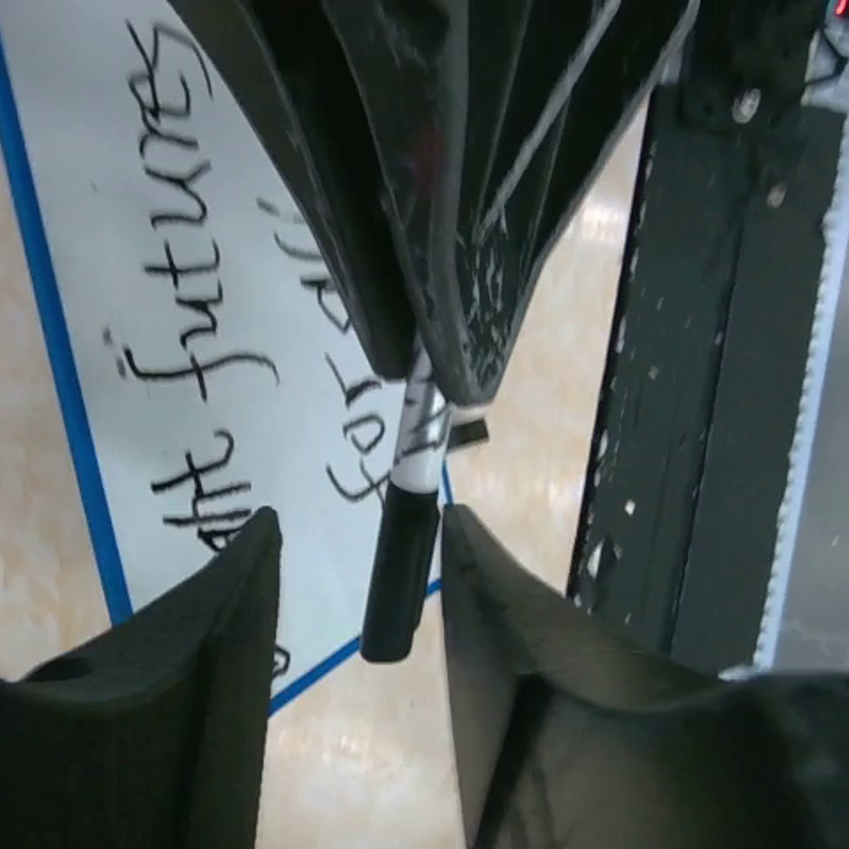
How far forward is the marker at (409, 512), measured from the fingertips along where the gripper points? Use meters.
0.005 m
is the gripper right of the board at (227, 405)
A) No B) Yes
B)
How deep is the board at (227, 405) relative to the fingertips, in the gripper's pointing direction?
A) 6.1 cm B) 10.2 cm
B)
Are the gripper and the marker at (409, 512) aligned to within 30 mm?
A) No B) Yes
B)
